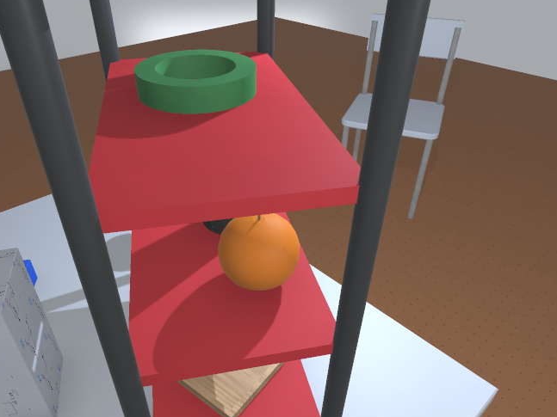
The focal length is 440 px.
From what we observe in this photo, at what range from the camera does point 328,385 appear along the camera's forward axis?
41.1 cm

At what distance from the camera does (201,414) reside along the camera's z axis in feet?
1.595

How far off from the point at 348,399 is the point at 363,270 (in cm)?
27.6

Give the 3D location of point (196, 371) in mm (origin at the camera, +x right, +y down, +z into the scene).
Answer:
(-68, 135, 358)

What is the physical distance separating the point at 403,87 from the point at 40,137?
19.1 cm

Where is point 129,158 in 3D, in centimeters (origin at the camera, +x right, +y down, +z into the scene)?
(-10.7, -3.6, 31.4)

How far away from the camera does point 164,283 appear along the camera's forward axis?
43.4 centimetres

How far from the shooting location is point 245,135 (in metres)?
0.350

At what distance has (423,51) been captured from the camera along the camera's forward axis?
221.0 centimetres

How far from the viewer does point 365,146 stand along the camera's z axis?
0.276m

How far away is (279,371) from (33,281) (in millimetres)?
409

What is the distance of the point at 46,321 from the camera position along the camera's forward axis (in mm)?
511

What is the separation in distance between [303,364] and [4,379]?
340 millimetres

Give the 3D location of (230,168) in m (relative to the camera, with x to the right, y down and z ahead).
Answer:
(-0.033, -0.027, 0.305)

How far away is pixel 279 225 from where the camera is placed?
0.404 meters

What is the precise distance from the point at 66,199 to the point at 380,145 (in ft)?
0.595

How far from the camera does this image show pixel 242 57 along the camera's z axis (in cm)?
44.4
